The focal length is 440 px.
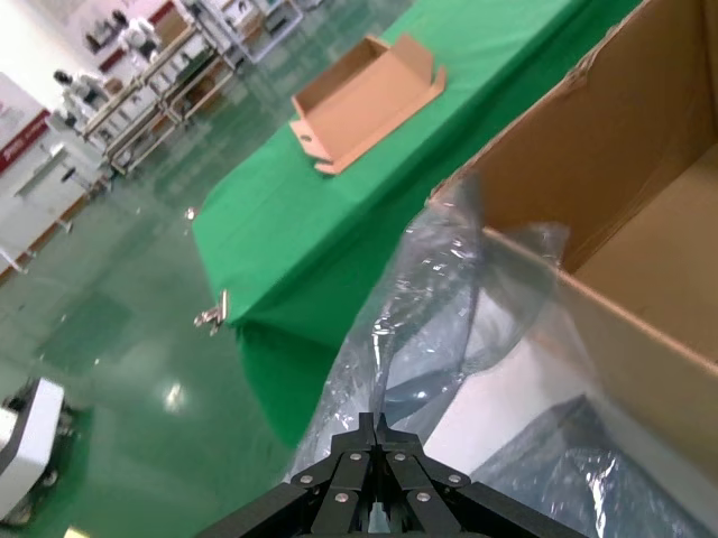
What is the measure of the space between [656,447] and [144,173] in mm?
6930

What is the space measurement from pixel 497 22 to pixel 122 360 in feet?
9.267

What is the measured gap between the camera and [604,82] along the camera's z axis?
11.79 inches

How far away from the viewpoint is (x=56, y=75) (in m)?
6.016

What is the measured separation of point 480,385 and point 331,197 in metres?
0.465

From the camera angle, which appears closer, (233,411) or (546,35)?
(546,35)

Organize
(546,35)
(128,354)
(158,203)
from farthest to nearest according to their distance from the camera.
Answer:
1. (158,203)
2. (128,354)
3. (546,35)

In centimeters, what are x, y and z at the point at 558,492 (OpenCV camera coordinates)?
(13.4, 15.0, 28.9)

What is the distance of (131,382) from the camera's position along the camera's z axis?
2.497 metres

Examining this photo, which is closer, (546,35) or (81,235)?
(546,35)

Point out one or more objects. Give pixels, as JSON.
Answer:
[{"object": "crinkled grey see-through packaging", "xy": [449, 293]}]

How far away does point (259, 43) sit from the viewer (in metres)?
6.551

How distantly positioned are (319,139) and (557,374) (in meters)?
0.689

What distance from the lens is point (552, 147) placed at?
0.309m

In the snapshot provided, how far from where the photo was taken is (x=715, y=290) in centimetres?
30.2

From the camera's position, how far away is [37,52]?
6565 millimetres

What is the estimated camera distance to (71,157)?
6.778 metres

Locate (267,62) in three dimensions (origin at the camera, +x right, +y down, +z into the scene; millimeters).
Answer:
(-1250, -2899, 6193)
